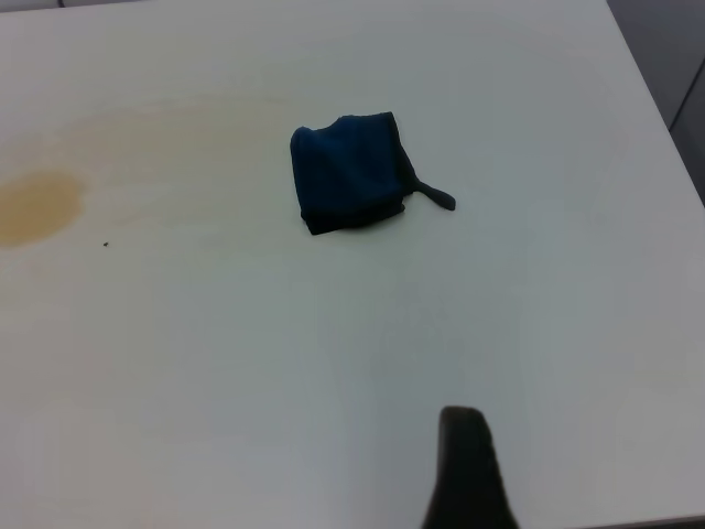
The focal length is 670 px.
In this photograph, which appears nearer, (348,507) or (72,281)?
(348,507)

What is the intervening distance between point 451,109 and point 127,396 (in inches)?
15.83

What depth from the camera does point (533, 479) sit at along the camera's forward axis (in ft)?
1.527

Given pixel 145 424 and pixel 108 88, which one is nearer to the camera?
pixel 145 424

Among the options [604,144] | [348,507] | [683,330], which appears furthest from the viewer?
[604,144]

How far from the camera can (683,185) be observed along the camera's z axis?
60.6 cm

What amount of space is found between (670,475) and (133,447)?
1.234ft

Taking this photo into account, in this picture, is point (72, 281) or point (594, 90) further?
point (594, 90)

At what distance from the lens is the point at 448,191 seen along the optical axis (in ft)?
1.999

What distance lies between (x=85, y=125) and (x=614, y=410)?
1.780 ft

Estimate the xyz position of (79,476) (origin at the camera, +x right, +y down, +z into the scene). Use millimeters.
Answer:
(-187, 145, 475)

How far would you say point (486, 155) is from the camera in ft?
2.072

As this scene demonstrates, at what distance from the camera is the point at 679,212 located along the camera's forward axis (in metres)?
0.589

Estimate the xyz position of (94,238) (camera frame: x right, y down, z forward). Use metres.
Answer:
(-0.220, -0.028, 0.589)

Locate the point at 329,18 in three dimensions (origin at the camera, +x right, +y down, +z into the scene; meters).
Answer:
(-0.018, -0.280, 0.748)

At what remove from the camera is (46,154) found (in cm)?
64.5

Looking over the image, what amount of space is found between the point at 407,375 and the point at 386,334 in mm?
38

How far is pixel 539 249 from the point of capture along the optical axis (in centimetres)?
57.1

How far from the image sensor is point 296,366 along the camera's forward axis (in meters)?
0.517

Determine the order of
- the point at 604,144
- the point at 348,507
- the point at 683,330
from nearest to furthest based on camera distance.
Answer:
the point at 348,507 < the point at 683,330 < the point at 604,144

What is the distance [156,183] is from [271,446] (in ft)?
0.913

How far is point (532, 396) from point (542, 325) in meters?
0.062

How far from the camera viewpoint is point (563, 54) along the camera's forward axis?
70.5 centimetres
